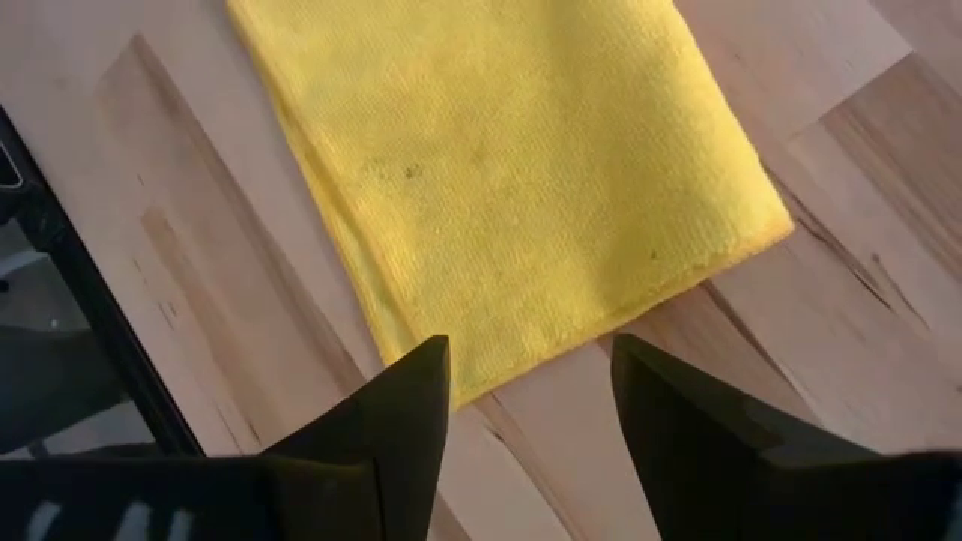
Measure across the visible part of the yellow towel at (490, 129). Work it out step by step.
Real span ≈ 15.0 cm
Opposite edges: (322, 214), (687, 31)
Apparent span = √((687 − 322)² + (214 − 31)²) = 408 px
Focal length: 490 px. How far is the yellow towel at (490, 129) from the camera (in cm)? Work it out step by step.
Distance = focal length × real span ÷ apparent span = 490 × 15.0 ÷ 408 = 18.0 cm
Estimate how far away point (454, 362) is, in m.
0.19
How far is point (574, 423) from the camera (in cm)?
17.8
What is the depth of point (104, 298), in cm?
23.9
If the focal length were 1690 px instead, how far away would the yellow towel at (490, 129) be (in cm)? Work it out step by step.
Distance = focal length × real span ÷ apparent span = 1690 × 15.0 ÷ 408 = 62.1 cm
